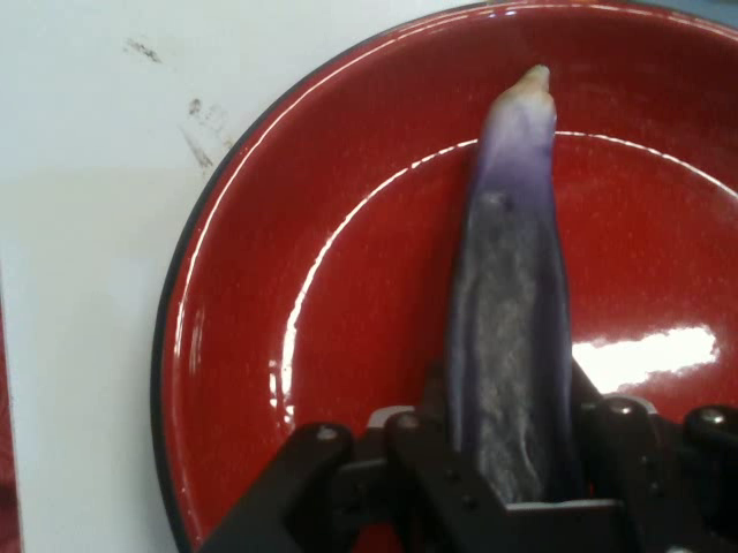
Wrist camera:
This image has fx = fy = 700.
How far is point (126, 309) located from point (460, 172) in cm?
Answer: Approx. 12.4 centimetres.
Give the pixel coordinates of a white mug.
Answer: I can't spot any white mug.
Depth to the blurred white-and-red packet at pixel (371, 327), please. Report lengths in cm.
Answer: I can't see the blurred white-and-red packet here.
